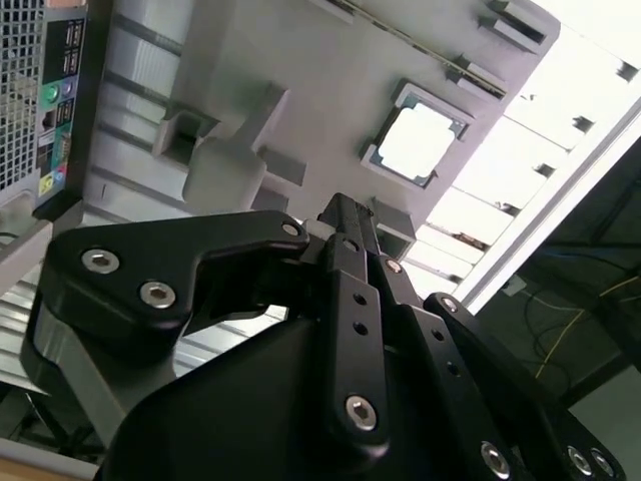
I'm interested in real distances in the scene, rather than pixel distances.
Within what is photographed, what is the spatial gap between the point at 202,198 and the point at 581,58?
0.878ft

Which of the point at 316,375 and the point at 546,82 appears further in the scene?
the point at 546,82

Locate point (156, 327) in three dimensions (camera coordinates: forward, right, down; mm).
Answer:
(66, -27, 15)

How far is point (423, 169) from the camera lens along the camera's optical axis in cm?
28.9

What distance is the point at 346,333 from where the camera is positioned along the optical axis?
0.079 metres

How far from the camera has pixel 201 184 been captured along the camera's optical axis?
0.541 feet

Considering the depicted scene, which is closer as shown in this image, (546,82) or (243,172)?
(243,172)

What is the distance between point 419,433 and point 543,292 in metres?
1.543

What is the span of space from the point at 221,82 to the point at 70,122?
0.114m

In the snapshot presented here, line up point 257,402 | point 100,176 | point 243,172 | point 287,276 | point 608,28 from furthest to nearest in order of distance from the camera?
point 100,176
point 608,28
point 243,172
point 287,276
point 257,402

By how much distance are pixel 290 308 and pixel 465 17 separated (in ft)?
0.765

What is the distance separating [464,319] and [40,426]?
2.432m

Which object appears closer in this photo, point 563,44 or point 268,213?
point 268,213

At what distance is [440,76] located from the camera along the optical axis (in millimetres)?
268

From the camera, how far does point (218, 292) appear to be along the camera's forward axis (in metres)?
0.100

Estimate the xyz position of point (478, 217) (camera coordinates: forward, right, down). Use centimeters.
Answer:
(33.2, 13.4, -1.7)

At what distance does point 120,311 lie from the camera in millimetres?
65

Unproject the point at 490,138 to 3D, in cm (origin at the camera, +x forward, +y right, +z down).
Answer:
(29.6, 12.8, -7.5)

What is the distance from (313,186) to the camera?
0.316 metres

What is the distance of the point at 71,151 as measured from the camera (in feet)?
0.973

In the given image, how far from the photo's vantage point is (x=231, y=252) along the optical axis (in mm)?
93

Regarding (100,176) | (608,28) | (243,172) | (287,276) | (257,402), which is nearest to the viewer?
(257,402)

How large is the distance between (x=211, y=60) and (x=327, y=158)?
106mm
